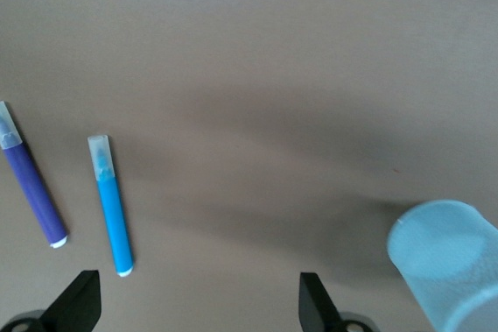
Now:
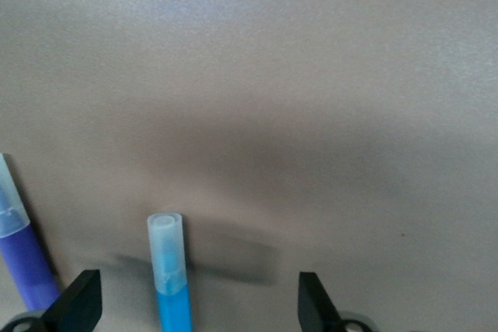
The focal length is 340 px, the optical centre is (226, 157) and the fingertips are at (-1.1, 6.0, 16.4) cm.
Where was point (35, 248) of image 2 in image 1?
[26, 157]
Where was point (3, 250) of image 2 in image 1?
[6, 155]
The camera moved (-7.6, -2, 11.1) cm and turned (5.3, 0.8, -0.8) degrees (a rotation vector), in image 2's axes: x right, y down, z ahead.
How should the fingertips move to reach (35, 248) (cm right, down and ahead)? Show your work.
In image 1: (26, 157)
Lens distortion: small
Without the rotation = (26, 157) rotated by (-5.3, -0.8, 0.8) degrees = (19, 186)
Disparity in y = 186 - 248 = -62 px
Pixels from centre = 186 - 157 = 29 px
Depth = (focal length * move down - pixels from centre * move ahead) / disparity = (340 * (-2) - 29 * 11.1) / (-62) = (-680 - 321.9) / (-62) = -1001.9 / (-62) = 16.2 cm
Right of the camera = (x - centre x) * depth / focal length = (35 - 226) * 16.2 / 340 = -9.1 cm
Down from the camera = (y - centre y) * depth / focal length = (248 - 157) * 16.2 / 340 = 4.3 cm
Offset = (right, down, depth) - fingertips = (-9.1, 4.3, 16.2) - (-1.1, 6.0, 16.4) = (-8.0, -1.7, -0.2) cm
Would closing now pinch that exact spot? no
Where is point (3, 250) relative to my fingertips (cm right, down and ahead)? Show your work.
In image 1: (6, 155)
Lens distortion: small
Without the rotation = (6, 155) rotated by (-5.3, -0.8, 0.8) degrees = (-2, 183)
Disparity in y = 183 - 250 = -67 px
Pixels from centre = 183 - 157 = 26 px
Depth = (focal length * move down - pixels from centre * move ahead) / disparity = (340 * (-2) - 26 * 11.1) / (-67) = (-680 - 288.6) / (-67) = -968.6 / (-67) = 14.5 cm
Right of the camera = (x - centre x) * depth / focal length = (3 - 226) * 14.5 / 340 = -9.5 cm
Down from the camera = (y - centre y) * depth / focal length = (250 - 157) * 14.5 / 340 = 4.0 cm
Offset = (right, down, depth) - fingertips = (-9.5, 4.0, 14.5) - (-1.1, 6.0, 16.4) = (-8.4, -2.0, -1.9) cm
Would closing now pinch that exact spot? no
